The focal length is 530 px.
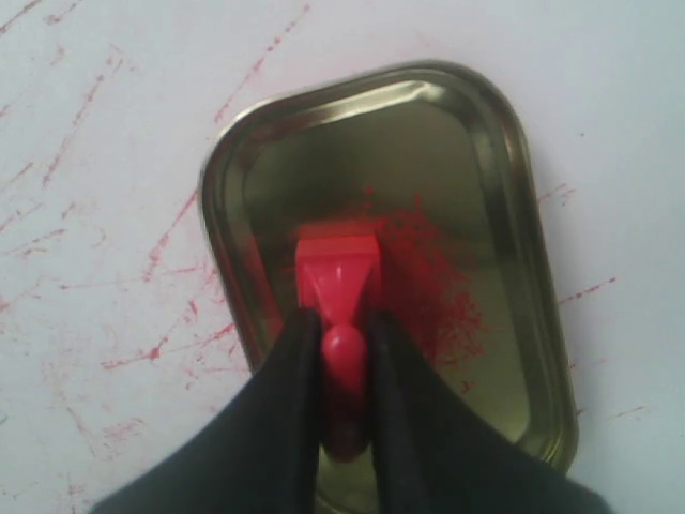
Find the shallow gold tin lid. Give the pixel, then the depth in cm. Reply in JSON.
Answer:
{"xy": [503, 214], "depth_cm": 13.9}

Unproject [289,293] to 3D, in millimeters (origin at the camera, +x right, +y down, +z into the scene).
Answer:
(-14, 16, 142)

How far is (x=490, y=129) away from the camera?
133 mm

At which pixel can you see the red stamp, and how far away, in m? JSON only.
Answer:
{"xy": [334, 281], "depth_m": 0.113}

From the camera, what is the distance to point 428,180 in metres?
0.14

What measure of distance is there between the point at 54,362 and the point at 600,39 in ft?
0.56

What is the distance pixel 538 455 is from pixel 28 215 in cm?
15.6

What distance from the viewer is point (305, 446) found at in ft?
0.27

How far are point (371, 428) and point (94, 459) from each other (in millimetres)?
95

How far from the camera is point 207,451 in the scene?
6.8 cm

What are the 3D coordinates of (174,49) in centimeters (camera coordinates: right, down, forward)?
(-4.1, -4.5, 13.1)

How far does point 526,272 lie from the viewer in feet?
0.47

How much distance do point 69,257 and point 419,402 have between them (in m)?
0.10

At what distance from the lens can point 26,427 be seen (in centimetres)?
15.1

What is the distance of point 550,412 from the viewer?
15.3 cm

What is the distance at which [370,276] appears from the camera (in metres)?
0.12
